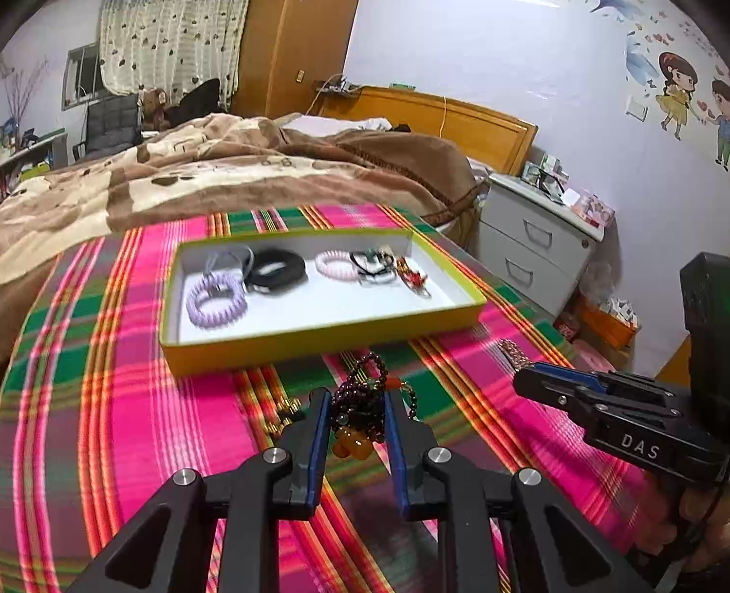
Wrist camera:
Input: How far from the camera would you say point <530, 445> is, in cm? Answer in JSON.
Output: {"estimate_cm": 18}
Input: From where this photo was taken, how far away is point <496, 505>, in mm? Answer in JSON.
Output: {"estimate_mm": 59}
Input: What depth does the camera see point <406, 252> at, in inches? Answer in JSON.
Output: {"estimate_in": 15}
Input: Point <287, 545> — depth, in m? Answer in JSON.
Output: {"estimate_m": 0.11}
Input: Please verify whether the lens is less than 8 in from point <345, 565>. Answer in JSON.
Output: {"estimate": true}
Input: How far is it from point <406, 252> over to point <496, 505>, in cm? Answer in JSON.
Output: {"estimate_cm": 34}
